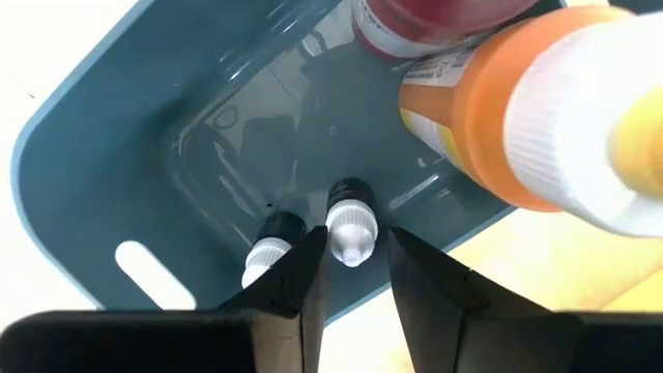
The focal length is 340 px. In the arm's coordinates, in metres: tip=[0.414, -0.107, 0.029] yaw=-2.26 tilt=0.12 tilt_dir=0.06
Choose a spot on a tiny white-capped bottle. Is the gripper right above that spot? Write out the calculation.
Tiny white-capped bottle: pixel (351, 222)
Going straight down, the gripper lands at: (363, 241)
Offset right in the image ≈ -0.003 m
Offset up in the image ≈ 0.007 m
Image right, in the arm's axes = (cos(yaw), sin(yaw)) = (cos(-2.26), sin(-2.26)) = (-0.636, -0.772)
Image up, in the arm's axes = (-sin(yaw), cos(yaw)) = (0.772, -0.636)
Move = offset right * image right + offset up * image up = -0.003 * (-0.636, -0.772) + 0.007 * (0.772, -0.636) = (0.007, -0.002) m
Target = tip + move = (0.414, -0.107) + (0.007, -0.002) = (0.421, -0.109) m
Distance to move = sqrt(0.007^2 + (-0.002)^2) = 0.007 m
Lined up (within 0.02 m)? 0.007 < 0.02, so yes
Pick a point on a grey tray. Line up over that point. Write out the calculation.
Grey tray: pixel (156, 136)
Going straight down, the gripper lands at: (363, 241)
Offset right in the image ≈ -0.081 m
Offset up in the image ≈ 0.029 m
Image right, in the arm's axes = (cos(yaw), sin(yaw)) = (cos(-2.26), sin(-2.26)) = (-0.636, -0.772)
Image up, in the arm's axes = (-sin(yaw), cos(yaw)) = (0.772, -0.636)
Move = offset right * image right + offset up * image up = -0.081 * (-0.636, -0.772) + 0.029 * (0.772, -0.636) = (0.074, 0.044) m
Target = tip + move = (0.414, -0.107) + (0.074, 0.044) = (0.488, -0.063) m
Distance to move = sqrt(0.074^2 + 0.044^2) = 0.086 m
Lined up already (within 0.02 m)? 0.086 >= 0.02, so no
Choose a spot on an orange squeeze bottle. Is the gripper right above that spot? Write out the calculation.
Orange squeeze bottle: pixel (518, 115)
Going straight down, the gripper lands at: (363, 241)
Offset right in the image ≈ 0.021 m
Offset up in the image ≈ 0.043 m
Image right, in the arm's axes = (cos(yaw), sin(yaw)) = (cos(-2.26), sin(-2.26)) = (-0.636, -0.772)
Image up, in the arm's axes = (-sin(yaw), cos(yaw)) = (0.772, -0.636)
Move = offset right * image right + offset up * image up = 0.021 * (-0.636, -0.772) + 0.043 * (0.772, -0.636) = (0.020, -0.044) m
Target = tip + move = (0.414, -0.107) + (0.020, -0.044) = (0.434, -0.151) m
Distance to move = sqrt(0.020^2 + (-0.044)^2) = 0.048 m
Lined up (within 0.02 m)? 0.048 >= 0.02, so no
